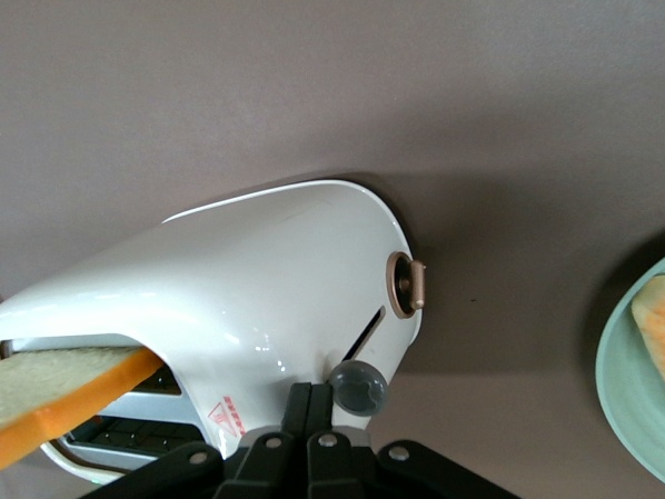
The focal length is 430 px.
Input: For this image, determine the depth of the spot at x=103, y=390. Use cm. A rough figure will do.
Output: Its depth is about 18 cm.
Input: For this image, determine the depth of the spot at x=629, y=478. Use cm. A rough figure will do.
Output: Its depth is about 28 cm.
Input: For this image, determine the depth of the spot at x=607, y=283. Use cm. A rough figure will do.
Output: Its depth is about 24 cm.
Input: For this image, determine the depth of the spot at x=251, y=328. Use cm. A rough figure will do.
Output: Its depth is about 16 cm.
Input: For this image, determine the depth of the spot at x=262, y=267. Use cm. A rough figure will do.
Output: Its depth is about 18 cm.
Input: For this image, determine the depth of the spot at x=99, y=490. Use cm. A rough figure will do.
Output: Its depth is about 9 cm.
